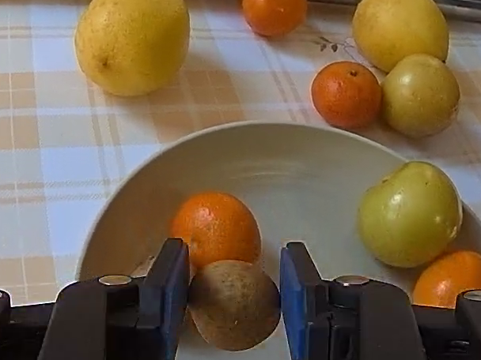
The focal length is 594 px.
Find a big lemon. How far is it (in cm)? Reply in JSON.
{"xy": [131, 36], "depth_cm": 26.1}
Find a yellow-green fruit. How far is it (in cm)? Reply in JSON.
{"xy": [421, 94], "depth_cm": 30.6}
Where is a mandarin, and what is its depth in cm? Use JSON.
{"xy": [215, 228], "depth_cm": 21.5}
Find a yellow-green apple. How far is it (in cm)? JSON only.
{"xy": [408, 224], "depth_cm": 23.6}
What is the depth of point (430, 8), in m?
0.339
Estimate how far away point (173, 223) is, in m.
0.226
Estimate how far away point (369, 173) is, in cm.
27.7
